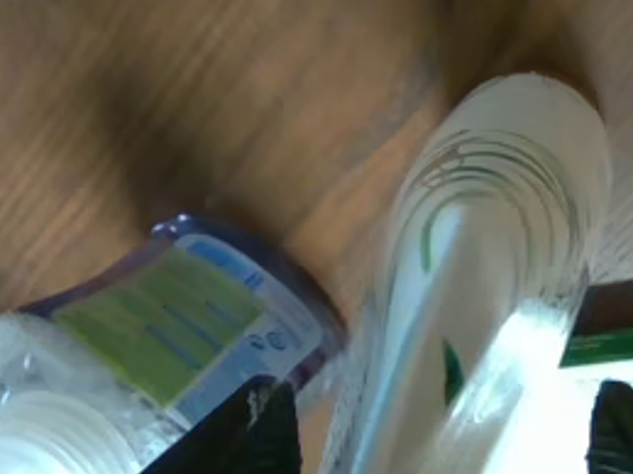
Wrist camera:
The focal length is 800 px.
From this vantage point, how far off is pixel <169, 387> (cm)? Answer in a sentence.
The distance between the camera and pixel <169, 387> comes out to 21.0cm.
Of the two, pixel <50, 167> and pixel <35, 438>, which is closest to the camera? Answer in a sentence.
Checking pixel <50, 167> against pixel <35, 438>, the one with less depth is pixel <35, 438>.
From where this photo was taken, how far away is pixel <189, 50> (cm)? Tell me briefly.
Along the camera's viewing axis, pixel <189, 50> is 27.7cm out.
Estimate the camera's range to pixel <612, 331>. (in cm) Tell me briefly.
Judging by eye, pixel <612, 331> is 25.5cm from the camera.
